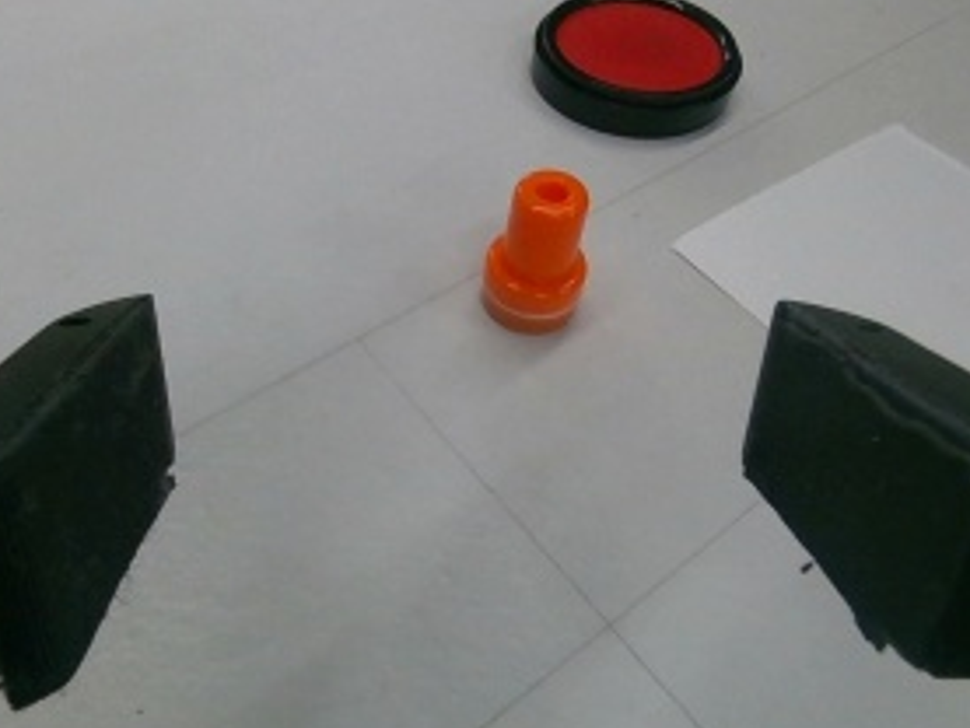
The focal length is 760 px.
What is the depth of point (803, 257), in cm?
21.6
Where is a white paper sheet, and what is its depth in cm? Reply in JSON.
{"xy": [887, 236], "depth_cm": 22.2}
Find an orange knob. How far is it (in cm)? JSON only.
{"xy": [537, 260], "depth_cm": 18.2}
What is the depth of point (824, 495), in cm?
8.8
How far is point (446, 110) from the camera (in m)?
0.250
